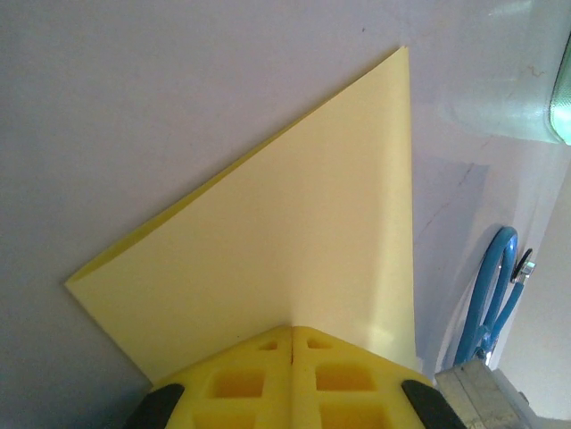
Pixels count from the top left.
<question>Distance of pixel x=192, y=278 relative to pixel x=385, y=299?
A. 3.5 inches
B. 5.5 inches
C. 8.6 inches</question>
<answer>A</answer>
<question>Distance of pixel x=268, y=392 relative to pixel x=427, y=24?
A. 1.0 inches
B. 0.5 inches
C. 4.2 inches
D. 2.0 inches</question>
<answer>C</answer>
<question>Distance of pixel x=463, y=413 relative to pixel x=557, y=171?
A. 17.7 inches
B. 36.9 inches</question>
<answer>A</answer>
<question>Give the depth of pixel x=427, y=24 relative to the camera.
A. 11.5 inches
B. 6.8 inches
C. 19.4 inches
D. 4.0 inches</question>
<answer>D</answer>
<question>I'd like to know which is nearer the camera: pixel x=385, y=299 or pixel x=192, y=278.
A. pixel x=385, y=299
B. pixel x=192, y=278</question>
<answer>B</answer>
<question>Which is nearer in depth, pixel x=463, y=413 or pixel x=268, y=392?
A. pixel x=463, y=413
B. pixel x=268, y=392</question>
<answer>B</answer>
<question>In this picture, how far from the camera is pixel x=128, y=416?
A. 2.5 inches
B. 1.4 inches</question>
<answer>A</answer>
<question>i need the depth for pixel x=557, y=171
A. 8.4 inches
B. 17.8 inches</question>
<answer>B</answer>
